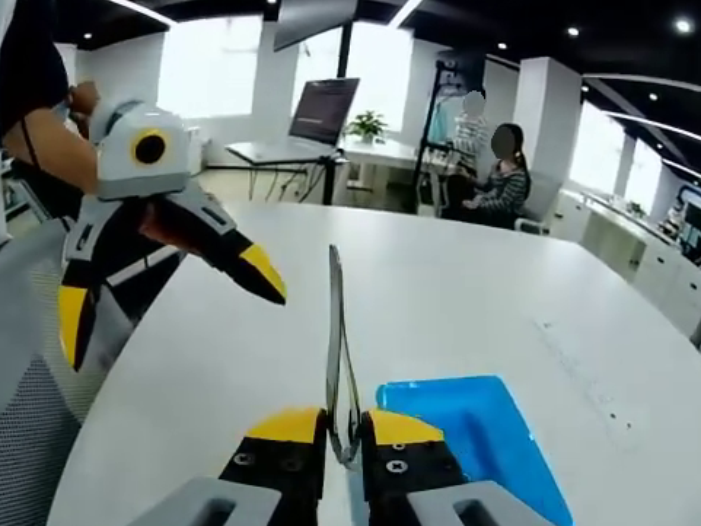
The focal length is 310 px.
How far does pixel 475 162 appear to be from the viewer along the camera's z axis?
7.249 ft

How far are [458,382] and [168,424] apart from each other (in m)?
0.257

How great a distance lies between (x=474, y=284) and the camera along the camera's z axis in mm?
519

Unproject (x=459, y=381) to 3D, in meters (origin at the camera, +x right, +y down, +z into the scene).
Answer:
(0.095, 0.102, 0.242)

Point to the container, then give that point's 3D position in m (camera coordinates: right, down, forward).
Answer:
[491, 429], at (0.130, 0.151, 0.232)

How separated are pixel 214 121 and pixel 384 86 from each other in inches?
99.04

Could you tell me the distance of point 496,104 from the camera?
385.1 cm

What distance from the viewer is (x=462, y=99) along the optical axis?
5.535 ft

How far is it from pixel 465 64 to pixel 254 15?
3640mm

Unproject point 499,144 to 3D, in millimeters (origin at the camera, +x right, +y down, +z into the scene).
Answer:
(1074, -859, 1930)

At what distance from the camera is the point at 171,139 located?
0.177 metres

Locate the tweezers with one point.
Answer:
(338, 330)

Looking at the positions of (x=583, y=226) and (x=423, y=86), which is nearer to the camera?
(x=583, y=226)

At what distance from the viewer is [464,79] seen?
1556 mm

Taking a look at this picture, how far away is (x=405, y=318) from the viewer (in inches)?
15.89

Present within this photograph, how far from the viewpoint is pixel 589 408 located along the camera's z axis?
0.870 ft

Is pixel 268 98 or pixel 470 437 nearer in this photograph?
pixel 470 437

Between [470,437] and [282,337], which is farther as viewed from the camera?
[282,337]

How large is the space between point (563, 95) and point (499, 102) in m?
1.078
